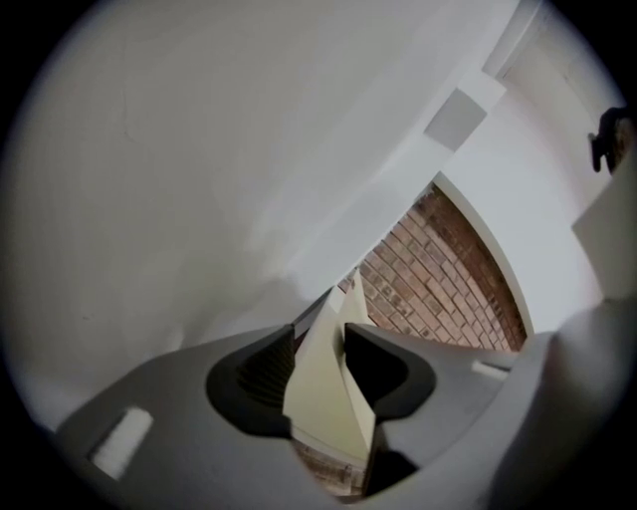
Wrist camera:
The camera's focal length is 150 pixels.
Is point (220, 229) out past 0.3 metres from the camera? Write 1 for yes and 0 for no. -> 0
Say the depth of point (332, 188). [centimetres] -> approximately 32.2 centimetres
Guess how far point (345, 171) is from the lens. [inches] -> approximately 12.0 inches
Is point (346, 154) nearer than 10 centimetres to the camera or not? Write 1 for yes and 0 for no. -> 0
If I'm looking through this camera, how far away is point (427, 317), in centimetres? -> approximately 62.2 centimetres
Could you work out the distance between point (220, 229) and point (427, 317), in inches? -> approximately 34.5 inches
